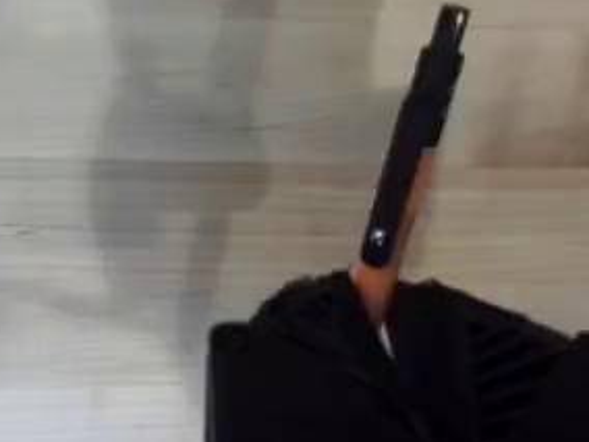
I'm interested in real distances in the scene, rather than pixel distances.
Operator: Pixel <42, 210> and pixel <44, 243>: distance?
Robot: About 12 mm.
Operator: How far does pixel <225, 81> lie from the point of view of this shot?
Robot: About 232 mm.
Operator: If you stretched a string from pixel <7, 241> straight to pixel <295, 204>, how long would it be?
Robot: About 97 mm.
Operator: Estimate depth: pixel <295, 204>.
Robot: About 257 mm.
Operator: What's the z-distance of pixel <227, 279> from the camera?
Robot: About 265 mm.
